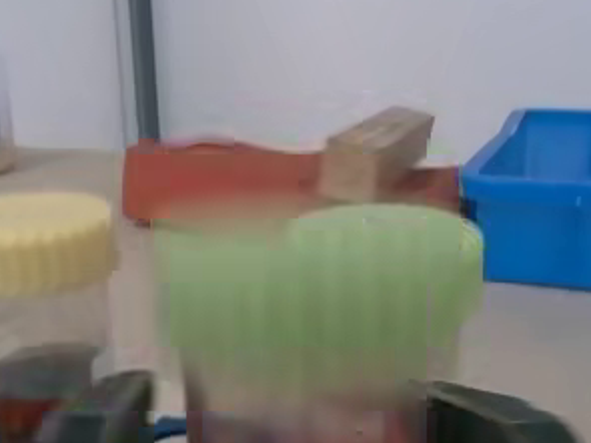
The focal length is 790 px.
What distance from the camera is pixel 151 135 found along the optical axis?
0.992 m

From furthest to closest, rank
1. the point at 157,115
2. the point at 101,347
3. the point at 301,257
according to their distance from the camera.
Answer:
the point at 157,115
the point at 101,347
the point at 301,257

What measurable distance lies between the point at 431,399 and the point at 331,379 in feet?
0.065

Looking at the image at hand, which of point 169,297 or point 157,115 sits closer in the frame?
point 169,297

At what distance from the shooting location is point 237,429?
0.261 feet

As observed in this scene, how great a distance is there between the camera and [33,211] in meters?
0.162

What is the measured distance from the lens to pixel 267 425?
0.078 metres

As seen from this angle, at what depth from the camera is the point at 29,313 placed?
148mm

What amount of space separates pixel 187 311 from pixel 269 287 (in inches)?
0.40

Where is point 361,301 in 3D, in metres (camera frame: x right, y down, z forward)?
(0.006, 0.008, 0.076)

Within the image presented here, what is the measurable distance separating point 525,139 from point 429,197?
13.4 cm

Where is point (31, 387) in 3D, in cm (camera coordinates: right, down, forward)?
(-5.4, 3.4, 15.6)

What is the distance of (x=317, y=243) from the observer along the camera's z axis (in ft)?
0.248

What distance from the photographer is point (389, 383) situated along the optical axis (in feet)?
0.265

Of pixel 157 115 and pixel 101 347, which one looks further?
pixel 157 115

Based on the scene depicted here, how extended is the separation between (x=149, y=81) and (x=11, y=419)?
0.851m

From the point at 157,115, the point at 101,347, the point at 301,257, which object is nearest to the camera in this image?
the point at 301,257

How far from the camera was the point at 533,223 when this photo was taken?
1.319 ft

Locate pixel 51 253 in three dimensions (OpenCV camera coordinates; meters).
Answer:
(-0.046, 0.006, 0.148)

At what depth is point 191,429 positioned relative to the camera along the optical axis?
0.084m

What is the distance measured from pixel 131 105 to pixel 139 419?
913 mm
